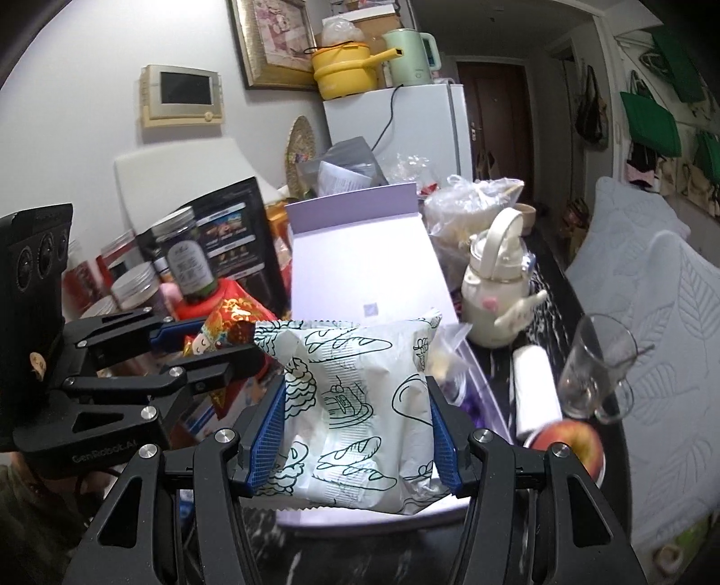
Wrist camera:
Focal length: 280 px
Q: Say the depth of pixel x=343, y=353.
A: 3.7 inches, roughly.
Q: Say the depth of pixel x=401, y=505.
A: 3.0 inches, roughly.
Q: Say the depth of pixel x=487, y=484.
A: 2.1 inches, roughly.
